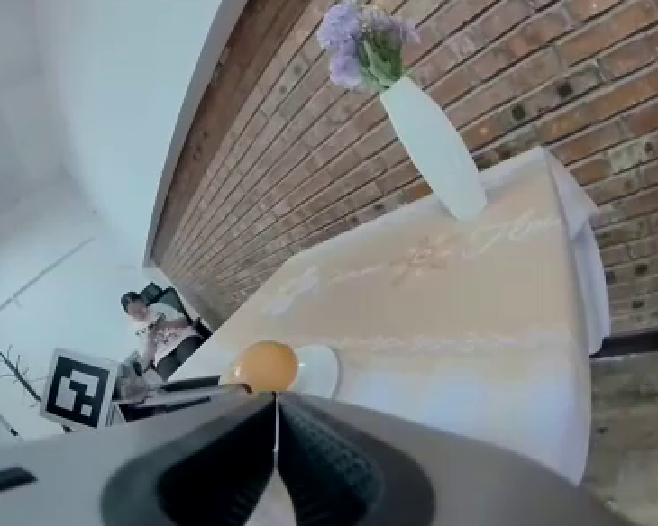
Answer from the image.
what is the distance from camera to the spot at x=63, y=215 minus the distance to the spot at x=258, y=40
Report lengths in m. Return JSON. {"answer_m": 1.67}
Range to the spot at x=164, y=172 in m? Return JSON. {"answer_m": 1.18}
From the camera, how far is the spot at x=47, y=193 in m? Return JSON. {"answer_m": 2.22}
